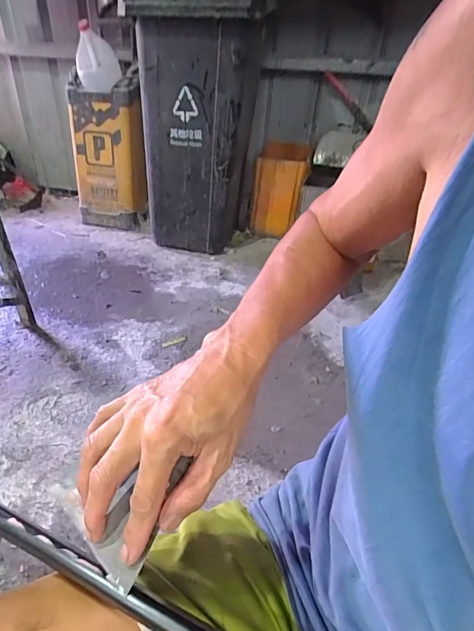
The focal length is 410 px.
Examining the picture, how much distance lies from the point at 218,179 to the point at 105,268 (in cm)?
56.6

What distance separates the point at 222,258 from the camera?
1.81 m

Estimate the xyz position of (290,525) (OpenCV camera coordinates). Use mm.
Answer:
(53, 226, 433)

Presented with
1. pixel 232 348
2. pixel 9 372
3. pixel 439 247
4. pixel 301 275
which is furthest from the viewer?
pixel 9 372

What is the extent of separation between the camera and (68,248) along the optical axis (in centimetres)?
178.4

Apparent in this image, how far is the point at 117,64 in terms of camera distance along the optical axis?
1.79 m

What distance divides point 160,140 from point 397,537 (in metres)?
1.62

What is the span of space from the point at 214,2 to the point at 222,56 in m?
0.14

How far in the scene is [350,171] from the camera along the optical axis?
0.36 meters

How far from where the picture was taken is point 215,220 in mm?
1759

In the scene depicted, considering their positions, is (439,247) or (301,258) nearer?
(439,247)

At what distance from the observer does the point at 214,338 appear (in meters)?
0.31

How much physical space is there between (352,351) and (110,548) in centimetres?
22.1

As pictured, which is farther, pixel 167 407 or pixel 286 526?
pixel 286 526

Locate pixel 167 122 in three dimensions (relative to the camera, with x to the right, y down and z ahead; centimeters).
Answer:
(-27.5, -70.5, 158.7)

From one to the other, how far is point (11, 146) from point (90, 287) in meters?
1.31

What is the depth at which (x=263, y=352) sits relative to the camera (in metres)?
0.30

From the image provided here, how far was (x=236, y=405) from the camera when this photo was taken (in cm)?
27.0

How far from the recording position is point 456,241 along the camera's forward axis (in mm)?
237

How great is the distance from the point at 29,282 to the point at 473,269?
5.228 feet

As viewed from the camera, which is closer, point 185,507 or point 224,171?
point 185,507

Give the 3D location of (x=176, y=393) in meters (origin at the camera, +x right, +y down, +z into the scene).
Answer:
(-0.041, 0.053, 0.265)

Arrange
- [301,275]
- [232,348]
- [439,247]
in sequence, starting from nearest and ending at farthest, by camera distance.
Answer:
[439,247]
[232,348]
[301,275]
